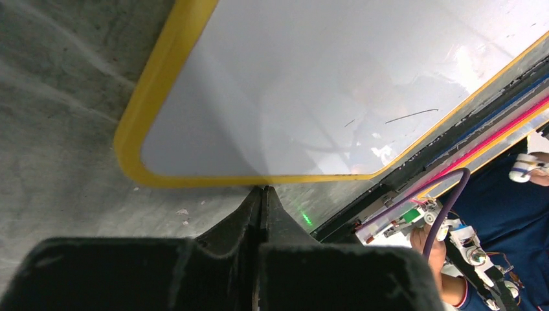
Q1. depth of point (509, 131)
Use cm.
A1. That's 41.5 centimeters.

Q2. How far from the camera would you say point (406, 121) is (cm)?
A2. Approximately 18.5 centimeters.

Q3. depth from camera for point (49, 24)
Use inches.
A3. Point (49, 24) sits about 2.0 inches away.

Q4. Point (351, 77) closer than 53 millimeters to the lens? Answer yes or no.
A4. No

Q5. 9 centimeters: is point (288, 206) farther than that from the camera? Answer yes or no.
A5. Yes

